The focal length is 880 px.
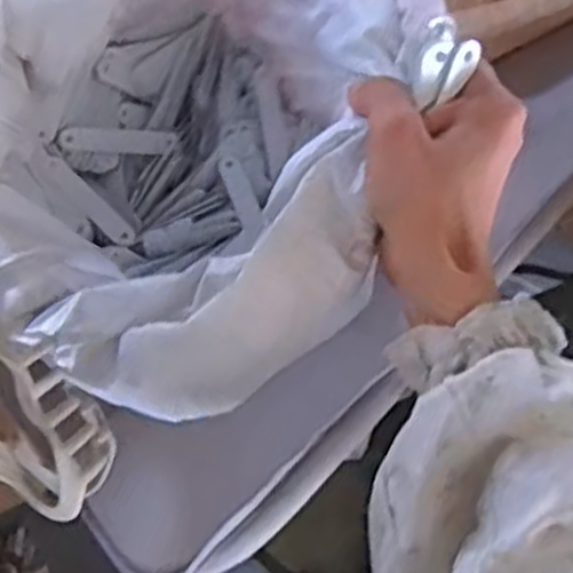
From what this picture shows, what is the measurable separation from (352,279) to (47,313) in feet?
0.475

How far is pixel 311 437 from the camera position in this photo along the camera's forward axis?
20.90 inches

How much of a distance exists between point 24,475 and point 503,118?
278mm

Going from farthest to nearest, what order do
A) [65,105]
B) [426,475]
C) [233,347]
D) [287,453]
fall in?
[65,105] > [287,453] > [233,347] > [426,475]

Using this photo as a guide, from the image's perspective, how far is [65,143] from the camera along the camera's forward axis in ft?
2.089

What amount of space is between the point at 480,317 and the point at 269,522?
227mm

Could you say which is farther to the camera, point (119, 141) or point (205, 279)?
point (119, 141)

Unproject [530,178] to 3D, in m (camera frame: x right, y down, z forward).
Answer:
(0.157, -0.072, 0.595)

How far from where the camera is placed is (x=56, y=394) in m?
0.421

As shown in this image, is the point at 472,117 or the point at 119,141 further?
the point at 119,141

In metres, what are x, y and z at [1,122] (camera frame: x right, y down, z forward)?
(-0.154, -0.088, 0.456)

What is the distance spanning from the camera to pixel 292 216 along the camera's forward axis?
1.295ft

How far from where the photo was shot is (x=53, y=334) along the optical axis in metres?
0.421

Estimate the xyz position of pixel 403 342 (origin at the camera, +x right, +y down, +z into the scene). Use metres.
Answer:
(0.047, 0.022, 0.382)

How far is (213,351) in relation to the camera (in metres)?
0.403

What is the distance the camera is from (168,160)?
2.113 ft

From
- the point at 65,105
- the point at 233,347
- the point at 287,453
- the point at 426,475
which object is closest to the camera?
the point at 426,475

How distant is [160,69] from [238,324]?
0.343 meters

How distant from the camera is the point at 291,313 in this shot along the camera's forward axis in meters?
0.404

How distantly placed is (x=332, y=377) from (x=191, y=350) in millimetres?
146

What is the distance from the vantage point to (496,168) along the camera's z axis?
39.0 centimetres

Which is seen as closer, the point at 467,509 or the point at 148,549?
the point at 467,509

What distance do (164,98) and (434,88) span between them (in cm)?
32.3
